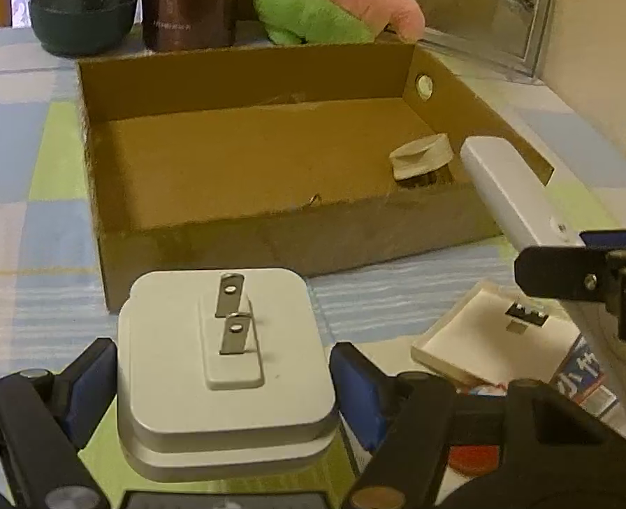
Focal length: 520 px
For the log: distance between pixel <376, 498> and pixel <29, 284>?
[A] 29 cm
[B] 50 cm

A

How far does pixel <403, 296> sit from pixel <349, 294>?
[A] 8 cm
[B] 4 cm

B

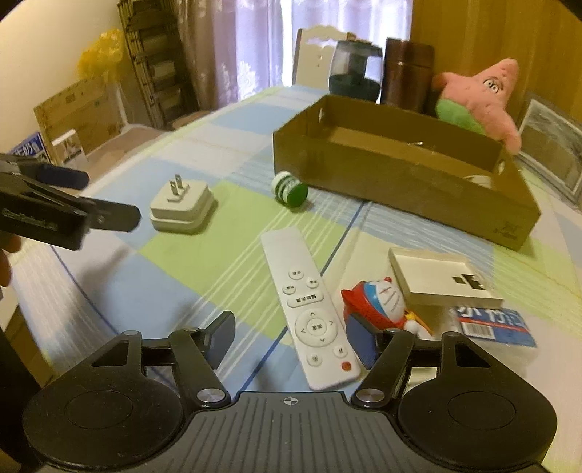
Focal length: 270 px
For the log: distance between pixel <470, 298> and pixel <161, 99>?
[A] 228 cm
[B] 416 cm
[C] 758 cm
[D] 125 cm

A

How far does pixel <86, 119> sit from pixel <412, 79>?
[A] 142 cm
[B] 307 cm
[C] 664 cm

A

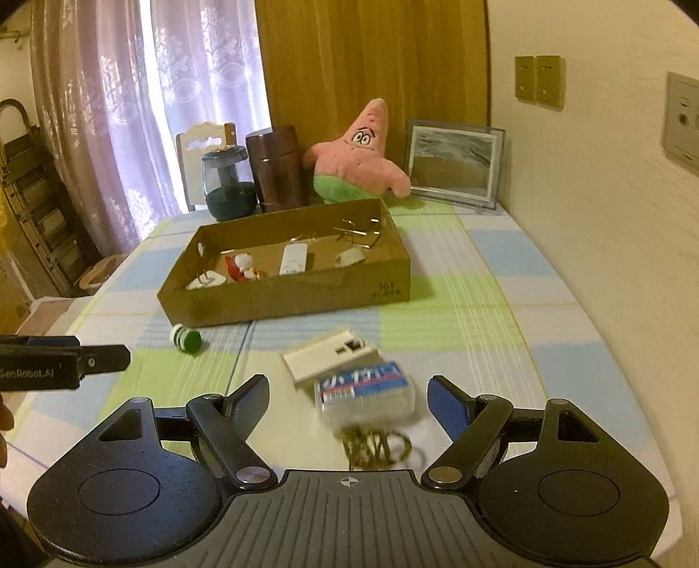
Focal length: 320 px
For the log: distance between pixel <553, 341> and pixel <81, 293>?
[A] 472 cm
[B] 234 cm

B

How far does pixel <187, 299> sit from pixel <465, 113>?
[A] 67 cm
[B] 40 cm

A

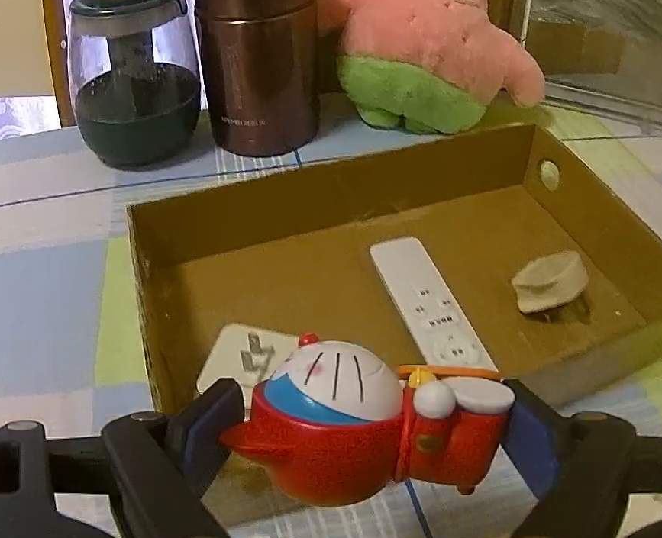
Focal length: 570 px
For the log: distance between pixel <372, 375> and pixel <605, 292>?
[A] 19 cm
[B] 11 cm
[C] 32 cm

C

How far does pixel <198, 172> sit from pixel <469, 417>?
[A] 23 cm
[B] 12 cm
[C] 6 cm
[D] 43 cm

D

